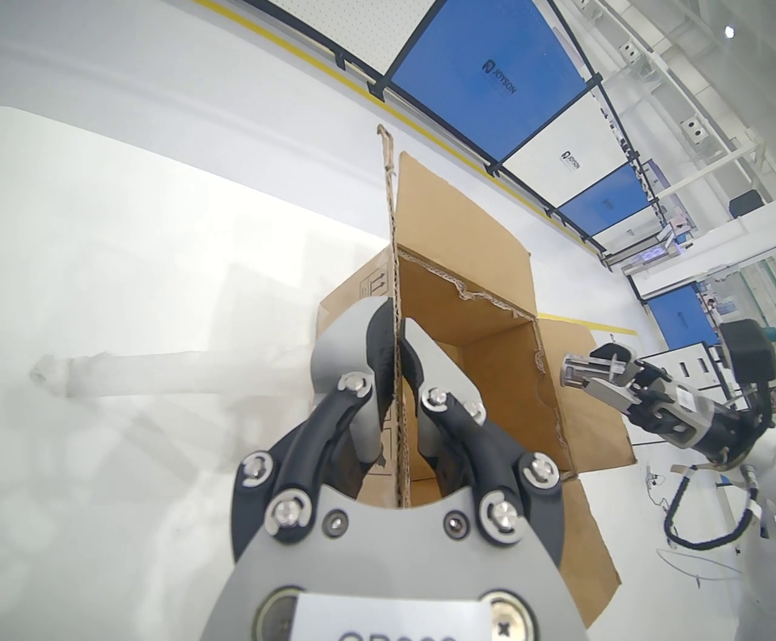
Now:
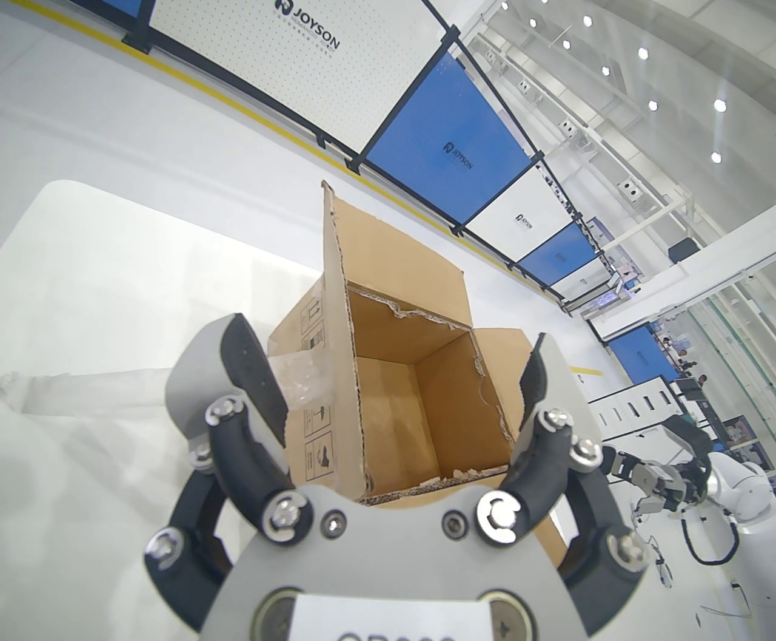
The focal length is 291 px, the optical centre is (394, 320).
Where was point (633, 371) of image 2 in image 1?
[671, 334]
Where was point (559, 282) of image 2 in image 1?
[603, 232]
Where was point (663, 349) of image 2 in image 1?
[706, 311]
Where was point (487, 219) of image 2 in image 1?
[528, 155]
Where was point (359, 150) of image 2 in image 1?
[383, 71]
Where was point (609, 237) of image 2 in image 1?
[664, 183]
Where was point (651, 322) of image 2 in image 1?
[698, 281]
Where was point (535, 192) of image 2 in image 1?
[587, 124]
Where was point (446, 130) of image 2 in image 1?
[487, 45]
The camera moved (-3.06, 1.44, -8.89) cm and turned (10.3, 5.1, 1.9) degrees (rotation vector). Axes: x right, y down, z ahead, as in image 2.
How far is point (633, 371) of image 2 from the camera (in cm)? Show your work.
Match in image 1: (671, 334)
Lens distortion: too large to triangulate
Depth ≈ 536.3 cm
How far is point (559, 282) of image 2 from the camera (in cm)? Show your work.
Match in image 1: (603, 232)
Lens distortion: small
Without the rotation = (603, 232) rotated by (-10.3, -5.1, -1.9) degrees = (557, 284)
Shift in x = 557 − 559 = -2 px, too small to triangulate
Depth ≈ 478.1 cm
